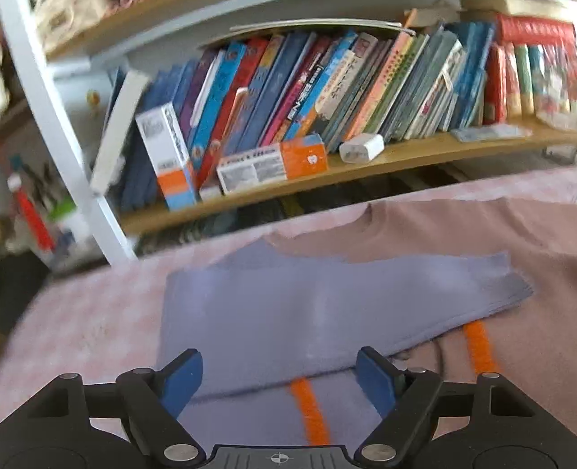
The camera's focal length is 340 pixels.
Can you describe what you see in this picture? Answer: I see a folded blue-grey cloth with orange stripes lying on a fabric-covered surface, with a shelf full of books behind it and my black gripper jaws in the foreground.
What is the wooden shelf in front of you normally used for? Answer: It is normally used for storing and displaying books and other items.
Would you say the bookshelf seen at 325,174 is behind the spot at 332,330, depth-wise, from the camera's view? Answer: Yes.
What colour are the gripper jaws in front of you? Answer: The gripper jaws are black.
